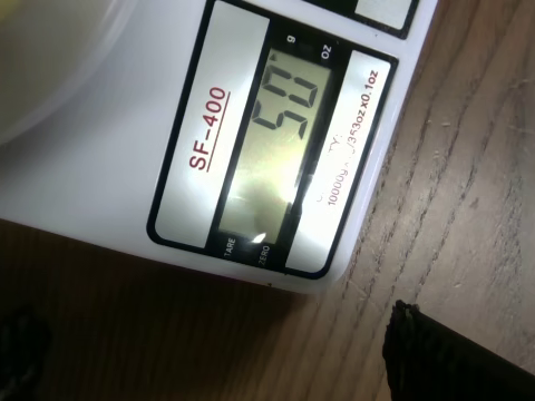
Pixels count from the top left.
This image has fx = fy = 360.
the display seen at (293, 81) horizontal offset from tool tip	2 cm right
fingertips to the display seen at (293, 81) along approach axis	3 cm
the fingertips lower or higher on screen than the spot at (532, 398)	higher
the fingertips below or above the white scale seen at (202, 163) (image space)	below
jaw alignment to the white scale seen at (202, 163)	0 cm left, then 4 cm up
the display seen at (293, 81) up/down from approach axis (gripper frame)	6 cm up
